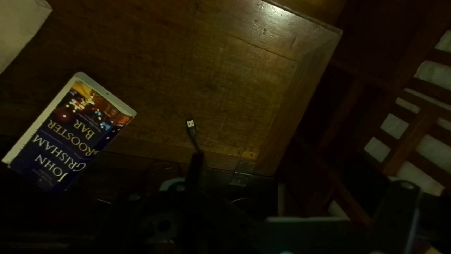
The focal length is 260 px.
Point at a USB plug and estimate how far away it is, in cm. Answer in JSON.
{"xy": [191, 124], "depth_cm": 48.8}
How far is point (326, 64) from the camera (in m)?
0.499
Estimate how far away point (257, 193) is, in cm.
61.3
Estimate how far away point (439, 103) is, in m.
0.695
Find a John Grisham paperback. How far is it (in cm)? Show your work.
Position in the image: (70, 137)
Edge pixels: (31, 181), (108, 91)
Span in the image = √((108 - 31)² + (181 - 91)²) = 118 px
Real span ≈ 19.8 cm
Distance = focal length · real span / span in the image = 260 · 19.8 / 118 = 43.6 cm
